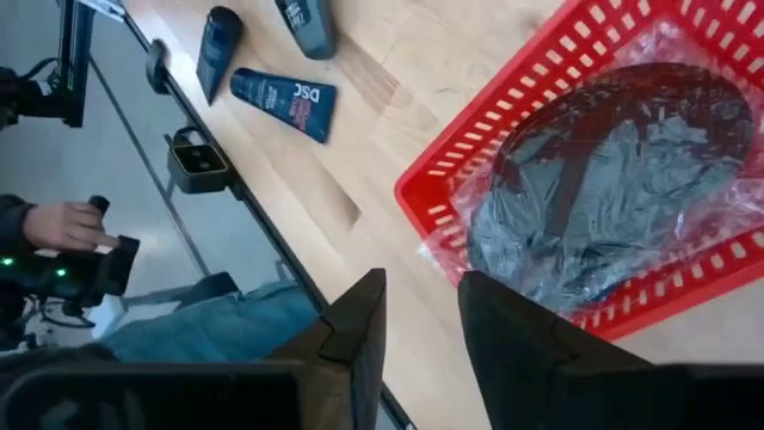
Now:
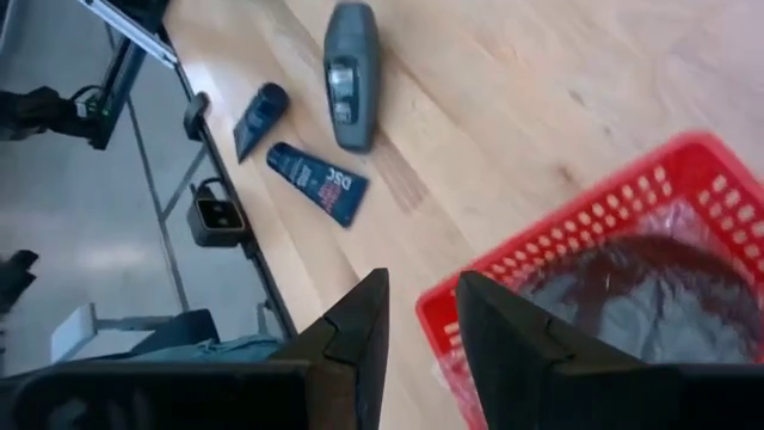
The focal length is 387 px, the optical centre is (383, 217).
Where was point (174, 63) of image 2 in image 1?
[123, 15]
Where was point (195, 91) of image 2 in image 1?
[149, 40]
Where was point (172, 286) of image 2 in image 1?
[191, 258]
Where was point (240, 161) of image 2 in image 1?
[210, 103]
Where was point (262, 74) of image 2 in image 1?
[210, 2]
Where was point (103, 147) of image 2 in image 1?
[79, 124]
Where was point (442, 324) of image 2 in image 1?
[425, 207]
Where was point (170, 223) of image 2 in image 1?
[174, 199]
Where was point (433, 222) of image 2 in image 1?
[408, 115]
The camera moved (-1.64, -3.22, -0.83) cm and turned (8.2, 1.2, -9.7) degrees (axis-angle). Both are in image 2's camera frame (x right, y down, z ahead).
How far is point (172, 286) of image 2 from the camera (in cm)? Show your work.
Match in image 1: (191, 258)
Lens distortion: small
Corrected for the turn = (191, 258) rotated by (-8.2, -1.2, 9.7) degrees = (168, 281)
Shift in y = 281 − 286 = -5 px, too small to triangulate
Depth ≈ 216.1 cm
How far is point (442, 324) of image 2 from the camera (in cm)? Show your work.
Match in image 1: (425, 207)
Lens distortion: small
Corrected for the turn = (425, 207) rotated by (-8.2, -1.2, 9.7) degrees = (414, 269)
Shift in y = 269 − 324 = -55 px
Pixels from centre = 269 − 217 = 52 px
Depth = (focal length × move down − pixels from centre × move ahead) / shift = (387 × (-3.22) − 52 × (-0.83)) / (-55) = (-1246.14 − (-43.16)) / (-55) = -1202.98 / (-55) = 21.9 cm
